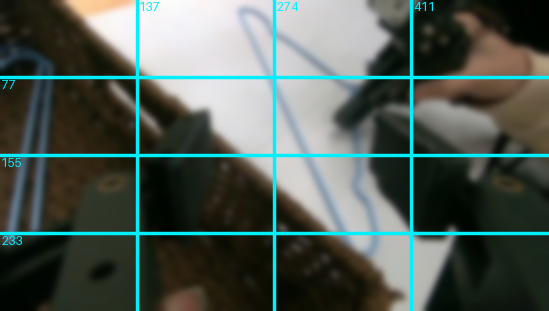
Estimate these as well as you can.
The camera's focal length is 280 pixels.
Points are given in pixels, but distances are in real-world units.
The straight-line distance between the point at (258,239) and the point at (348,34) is 40.7 cm.
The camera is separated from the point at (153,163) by 7.5 cm.
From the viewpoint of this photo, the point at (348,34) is 45.9 cm away.
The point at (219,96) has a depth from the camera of 32.5 cm.
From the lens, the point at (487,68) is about 25.1 cm away.
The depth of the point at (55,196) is 22.2 cm.
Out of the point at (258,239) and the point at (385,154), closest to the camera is the point at (385,154).
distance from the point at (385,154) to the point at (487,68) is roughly 22.5 cm
